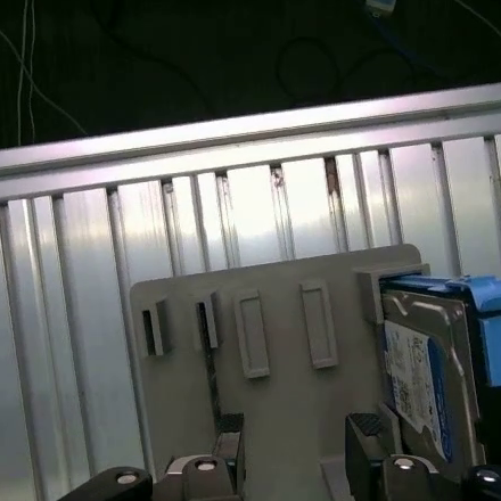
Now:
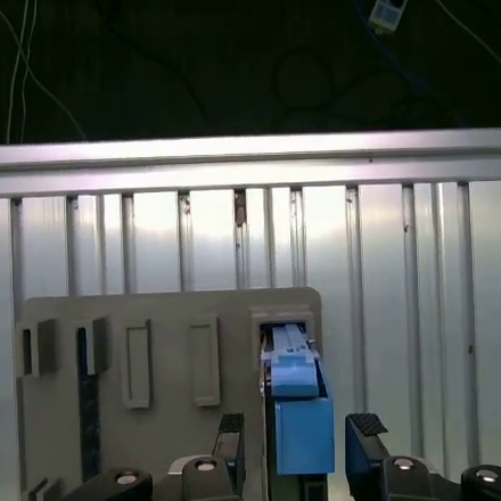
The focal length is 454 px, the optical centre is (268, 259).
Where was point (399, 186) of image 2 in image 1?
[480, 139]
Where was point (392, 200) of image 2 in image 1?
[475, 154]
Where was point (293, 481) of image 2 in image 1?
[500, 393]
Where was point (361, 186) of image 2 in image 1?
[445, 142]
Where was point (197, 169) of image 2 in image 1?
[284, 141]
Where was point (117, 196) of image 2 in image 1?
[211, 175]
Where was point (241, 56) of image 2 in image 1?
[244, 51]
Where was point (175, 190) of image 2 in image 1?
[267, 164]
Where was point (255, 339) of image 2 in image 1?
[376, 293]
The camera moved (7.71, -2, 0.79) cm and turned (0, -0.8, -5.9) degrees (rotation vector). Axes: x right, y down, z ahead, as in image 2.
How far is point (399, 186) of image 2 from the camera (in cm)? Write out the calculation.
In image 1: (480, 139)
Lens distortion: small
Corrected for the turn = (480, 139) rotated by (0, 0.8, 5.9) degrees = (499, 161)
Shift in x = 499 - 399 = 100 px
Pixels from centre = 499 - 268 = 231 px
Depth = (focal length * move right - pixels from centre * move ahead) / shift = (454 * 7.71 - 231 * 0.79) / 100 = (3500.34 - 182.49) / 100 = 3317.85 / 100 = 33.2 cm
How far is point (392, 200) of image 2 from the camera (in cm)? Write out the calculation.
In image 1: (475, 154)
Lens distortion: small
Corrected for the turn = (475, 154) rotated by (0, 0.8, 5.9) degrees = (492, 176)
Shift in x = 492 - 392 = 100 px
Pixels from centre = 492 - 268 = 224 px
Depth = (focal length * move right - pixels from centre * move ahead) / shift = (454 * 7.71 - 224 * 0.79) / 100 = (3500.34 - 176.96) / 100 = 3323.38 / 100 = 33.2 cm
